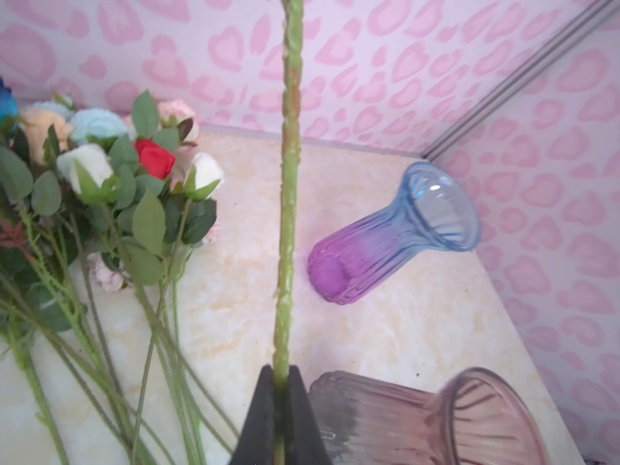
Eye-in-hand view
The camera is separated from the surface at (228, 139) by 47.4 cm.
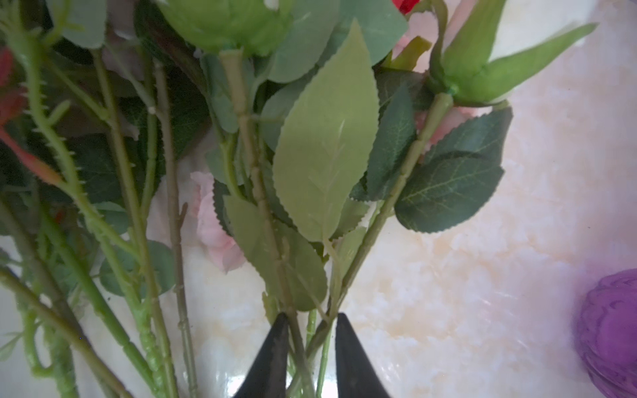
The camera is separated from the surface at (480, 287) by 16.9 cm.
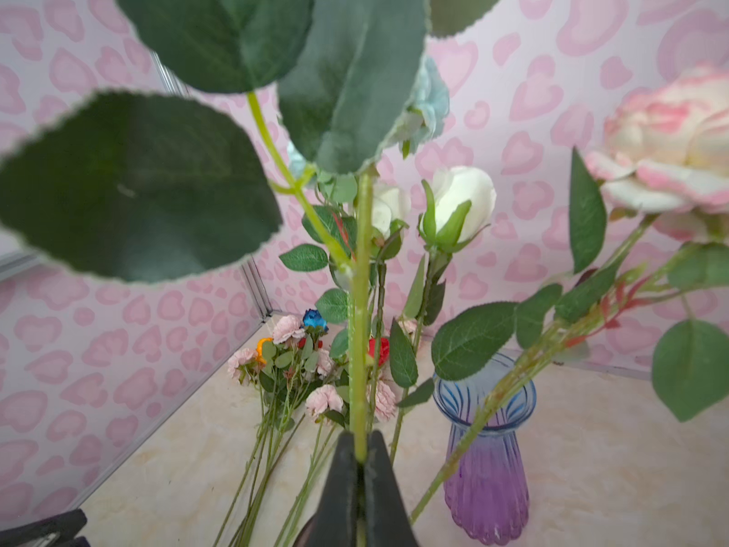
The camera is separated from the surface at (710, 142) by 10.2 cm.
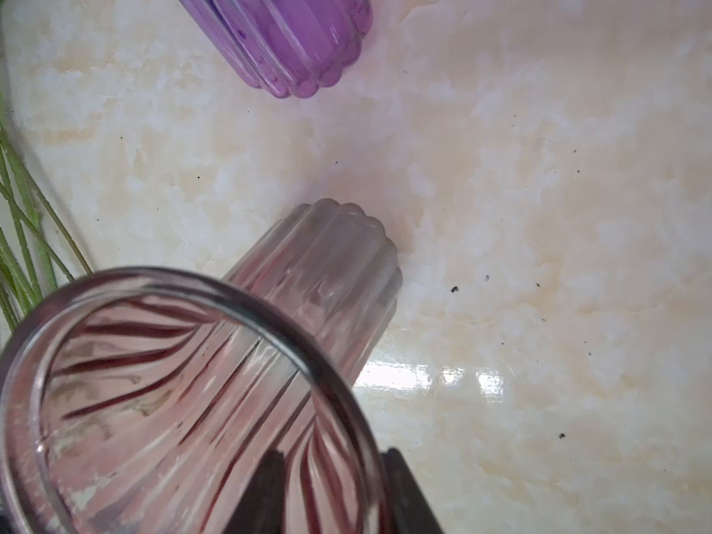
The camera is separated from the surface at (299, 119) by 26.9 cm.
